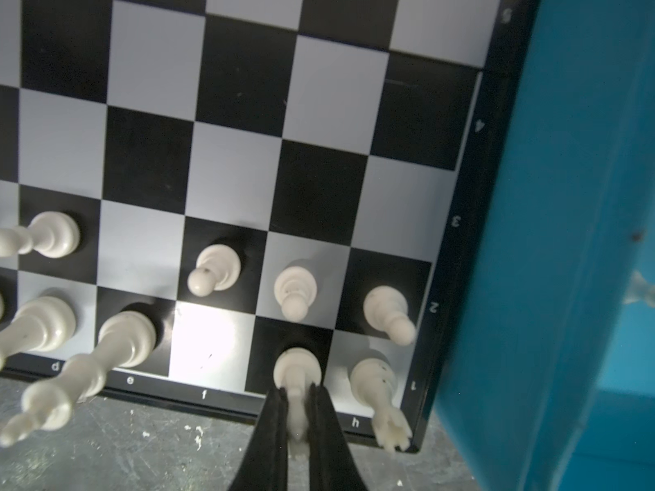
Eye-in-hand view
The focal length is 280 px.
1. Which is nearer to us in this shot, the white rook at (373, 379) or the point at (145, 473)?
the white rook at (373, 379)
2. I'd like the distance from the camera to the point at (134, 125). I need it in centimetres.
That's 9.1 cm.
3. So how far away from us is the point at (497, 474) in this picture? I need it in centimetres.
I'd estimate 9.2 cm.
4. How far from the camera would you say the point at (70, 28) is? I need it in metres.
The point at (70, 28) sits about 0.084 m away.
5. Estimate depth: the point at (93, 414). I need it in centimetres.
Its depth is about 12.4 cm.
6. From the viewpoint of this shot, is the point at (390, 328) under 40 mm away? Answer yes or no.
No
